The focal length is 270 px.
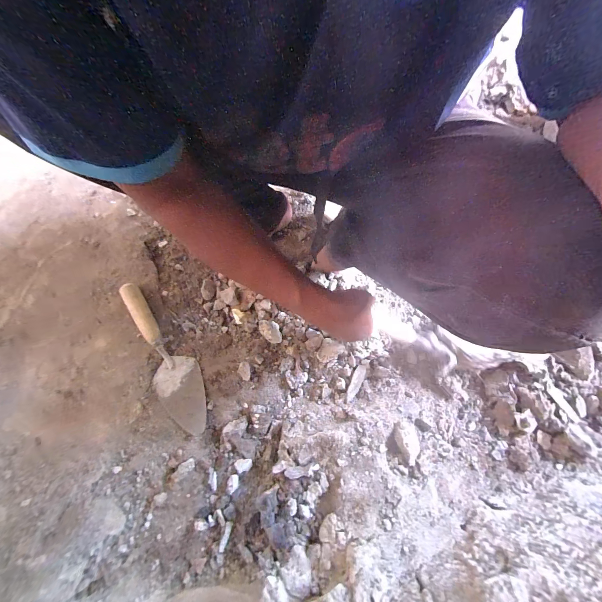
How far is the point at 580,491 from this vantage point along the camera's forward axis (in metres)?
0.410

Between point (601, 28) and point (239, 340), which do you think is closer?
point (601, 28)

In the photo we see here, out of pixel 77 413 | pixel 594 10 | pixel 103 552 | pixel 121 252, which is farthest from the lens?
pixel 121 252

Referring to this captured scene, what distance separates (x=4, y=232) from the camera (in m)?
0.579

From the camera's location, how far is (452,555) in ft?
1.109

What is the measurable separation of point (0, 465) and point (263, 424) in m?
0.416

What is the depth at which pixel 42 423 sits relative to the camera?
0.441m

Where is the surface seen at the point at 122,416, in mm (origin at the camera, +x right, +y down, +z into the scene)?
(-304, 195, 453)

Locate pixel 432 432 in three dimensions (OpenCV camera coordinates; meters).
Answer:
(0.233, 0.233, 0.473)

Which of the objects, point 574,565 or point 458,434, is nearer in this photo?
point 574,565

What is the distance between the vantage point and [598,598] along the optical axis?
236 millimetres

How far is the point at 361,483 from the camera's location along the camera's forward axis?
37.8 cm

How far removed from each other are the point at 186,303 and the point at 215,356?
0.419 ft

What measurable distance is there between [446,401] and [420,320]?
165mm

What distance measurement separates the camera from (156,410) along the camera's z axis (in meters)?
0.462

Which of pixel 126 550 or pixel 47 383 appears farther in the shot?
pixel 47 383

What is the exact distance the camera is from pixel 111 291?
1.743 ft

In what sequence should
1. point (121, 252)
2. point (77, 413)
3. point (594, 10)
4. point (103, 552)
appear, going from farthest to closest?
point (121, 252) → point (77, 413) → point (103, 552) → point (594, 10)

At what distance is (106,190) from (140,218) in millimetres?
126

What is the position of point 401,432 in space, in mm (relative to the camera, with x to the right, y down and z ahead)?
(162, 211, 428)

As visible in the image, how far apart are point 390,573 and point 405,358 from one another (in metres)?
0.328

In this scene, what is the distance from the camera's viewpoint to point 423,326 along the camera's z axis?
1.885ft

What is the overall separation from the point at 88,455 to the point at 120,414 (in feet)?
0.224
